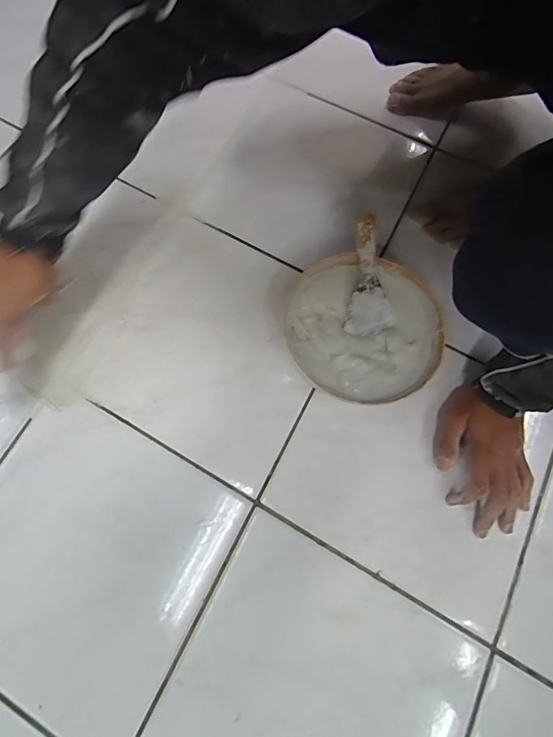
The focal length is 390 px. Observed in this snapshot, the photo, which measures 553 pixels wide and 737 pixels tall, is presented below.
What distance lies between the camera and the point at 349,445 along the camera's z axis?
1.715 ft

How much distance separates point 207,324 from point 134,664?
0.40m

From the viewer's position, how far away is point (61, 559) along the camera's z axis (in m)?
0.48

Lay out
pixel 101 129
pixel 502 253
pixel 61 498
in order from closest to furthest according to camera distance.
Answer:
pixel 101 129 < pixel 61 498 < pixel 502 253

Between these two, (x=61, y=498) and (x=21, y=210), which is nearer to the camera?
(x=21, y=210)

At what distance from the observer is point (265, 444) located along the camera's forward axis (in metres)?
0.51

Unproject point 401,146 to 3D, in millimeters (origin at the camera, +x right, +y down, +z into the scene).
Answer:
(203, -366, 608)

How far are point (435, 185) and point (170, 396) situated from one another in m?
0.51

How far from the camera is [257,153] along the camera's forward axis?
0.59m

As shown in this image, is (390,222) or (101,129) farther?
(390,222)

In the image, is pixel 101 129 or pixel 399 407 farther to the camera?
pixel 399 407

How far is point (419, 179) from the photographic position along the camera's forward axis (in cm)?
59.5

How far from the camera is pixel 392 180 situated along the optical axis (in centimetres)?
60.0

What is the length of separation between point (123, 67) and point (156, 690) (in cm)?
61.6

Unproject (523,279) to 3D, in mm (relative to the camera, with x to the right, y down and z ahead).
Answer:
(340, -130, 558)

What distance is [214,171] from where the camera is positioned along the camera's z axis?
0.57m

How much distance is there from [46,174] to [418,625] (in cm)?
61.8

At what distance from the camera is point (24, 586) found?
46.4 cm

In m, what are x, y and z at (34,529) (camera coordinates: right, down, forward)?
(-0.296, 0.192, 0.474)

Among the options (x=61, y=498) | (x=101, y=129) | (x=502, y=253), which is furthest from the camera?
(x=502, y=253)

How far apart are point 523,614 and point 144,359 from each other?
21.64 inches

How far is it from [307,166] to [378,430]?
1.374ft

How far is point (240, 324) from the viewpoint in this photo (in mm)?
537
